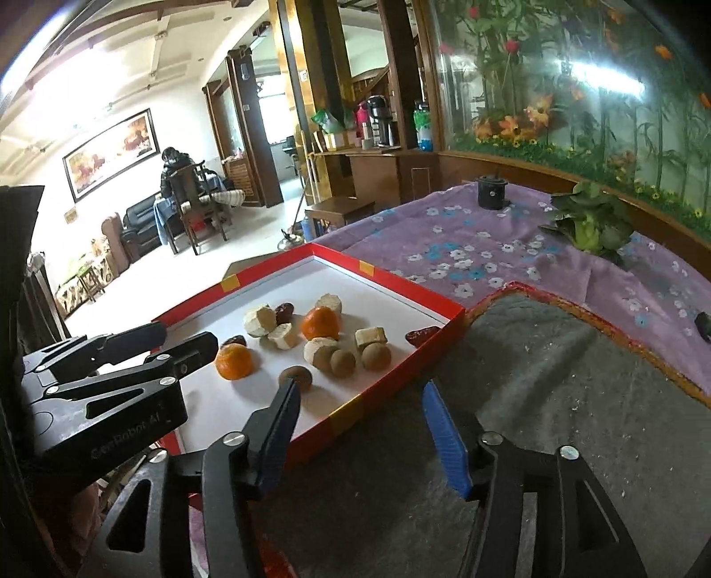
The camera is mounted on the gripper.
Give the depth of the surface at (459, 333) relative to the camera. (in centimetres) 23.2 cm.
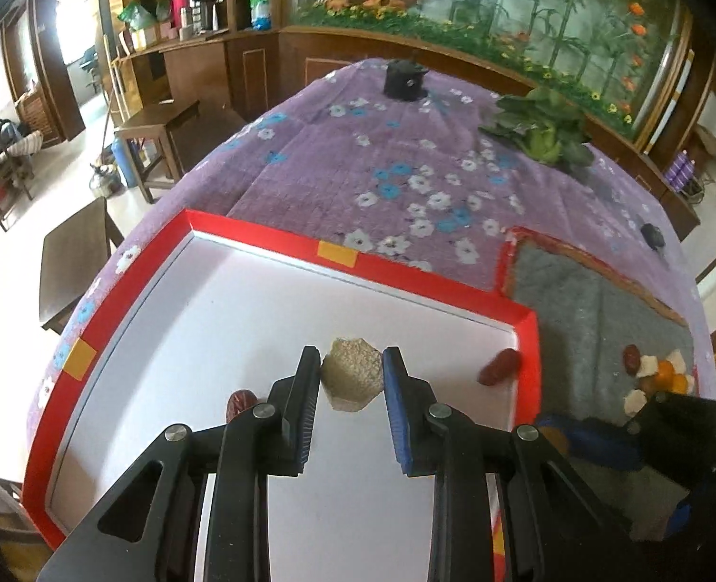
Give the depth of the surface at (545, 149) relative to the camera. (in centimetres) 31.1 cm.
